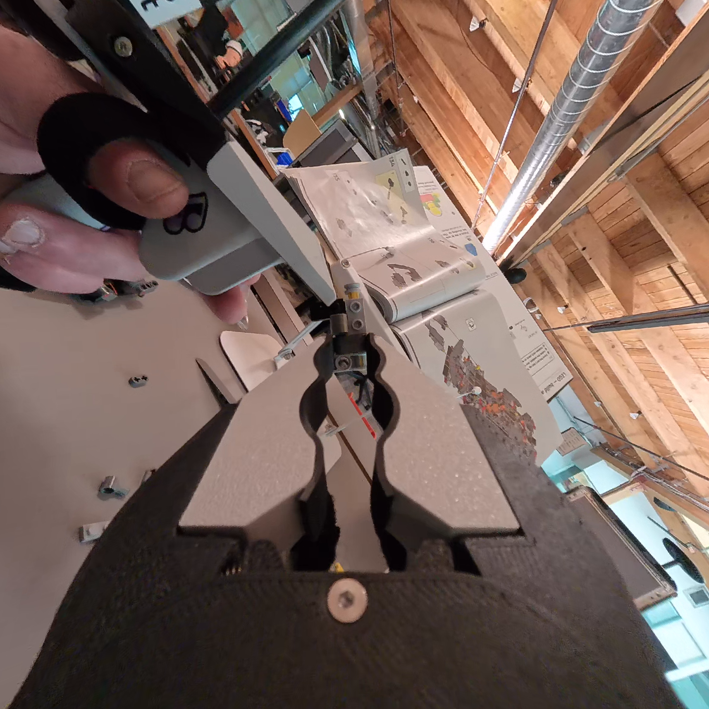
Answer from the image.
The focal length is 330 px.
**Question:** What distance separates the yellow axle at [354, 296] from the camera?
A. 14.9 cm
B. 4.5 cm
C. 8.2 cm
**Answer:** A. 14.9 cm

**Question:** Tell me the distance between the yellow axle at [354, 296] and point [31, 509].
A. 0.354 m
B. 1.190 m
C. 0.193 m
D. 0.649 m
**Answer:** C. 0.193 m

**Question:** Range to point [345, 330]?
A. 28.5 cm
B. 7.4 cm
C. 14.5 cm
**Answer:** C. 14.5 cm

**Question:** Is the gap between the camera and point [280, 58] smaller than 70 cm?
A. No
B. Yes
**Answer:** A. No

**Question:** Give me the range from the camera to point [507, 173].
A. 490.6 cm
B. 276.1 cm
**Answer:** A. 490.6 cm

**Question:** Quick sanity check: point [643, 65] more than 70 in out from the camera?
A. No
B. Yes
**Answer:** B. Yes

